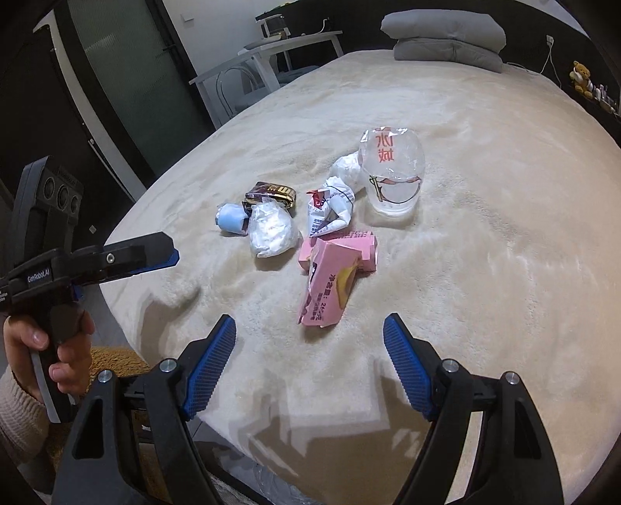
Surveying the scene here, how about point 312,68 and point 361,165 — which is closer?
point 361,165

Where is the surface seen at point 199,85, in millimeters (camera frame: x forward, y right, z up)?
(1024, -637, 1016)

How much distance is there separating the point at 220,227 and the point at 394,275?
0.205m

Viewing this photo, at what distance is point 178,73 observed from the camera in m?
1.012

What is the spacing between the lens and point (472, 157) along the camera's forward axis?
0.247 meters

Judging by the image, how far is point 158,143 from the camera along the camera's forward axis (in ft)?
3.672

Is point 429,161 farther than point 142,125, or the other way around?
point 142,125

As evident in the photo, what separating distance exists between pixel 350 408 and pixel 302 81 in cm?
106.4

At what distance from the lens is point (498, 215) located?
19.1 cm

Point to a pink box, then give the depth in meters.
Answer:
(333, 272), 0.162 meters

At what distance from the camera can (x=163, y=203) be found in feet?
1.309

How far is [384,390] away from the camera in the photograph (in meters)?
0.147

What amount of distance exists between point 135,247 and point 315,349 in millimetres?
148

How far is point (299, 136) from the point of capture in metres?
0.399

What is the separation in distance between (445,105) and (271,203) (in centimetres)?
45.0

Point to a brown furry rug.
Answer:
(113, 361)

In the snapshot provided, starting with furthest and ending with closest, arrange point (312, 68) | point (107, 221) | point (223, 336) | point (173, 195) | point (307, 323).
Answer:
point (312, 68), point (107, 221), point (173, 195), point (307, 323), point (223, 336)

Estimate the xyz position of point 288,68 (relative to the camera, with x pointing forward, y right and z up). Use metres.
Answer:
(1.593, -0.168, 1.654)

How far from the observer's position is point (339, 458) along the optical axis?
0.132m

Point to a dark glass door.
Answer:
[128, 89]
